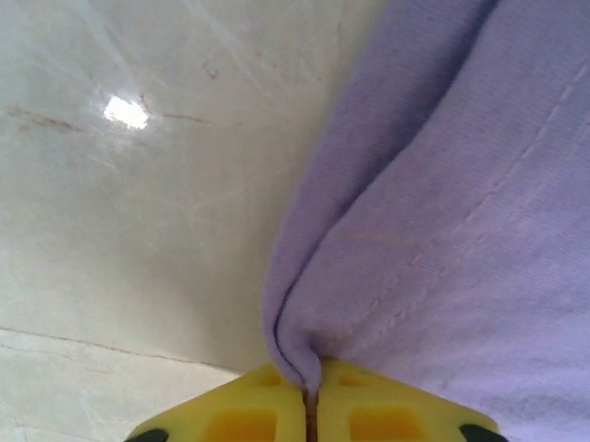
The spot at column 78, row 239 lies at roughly 7.4 centimetres from the camera.
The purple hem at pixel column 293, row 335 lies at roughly 8.2 centimetres from the camera.
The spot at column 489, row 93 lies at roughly 5.6 centimetres from the camera.
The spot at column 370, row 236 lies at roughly 7.0 centimetres from the camera.
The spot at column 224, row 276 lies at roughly 7.8 centimetres from the camera.
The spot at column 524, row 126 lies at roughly 5.9 centimetres from the camera.
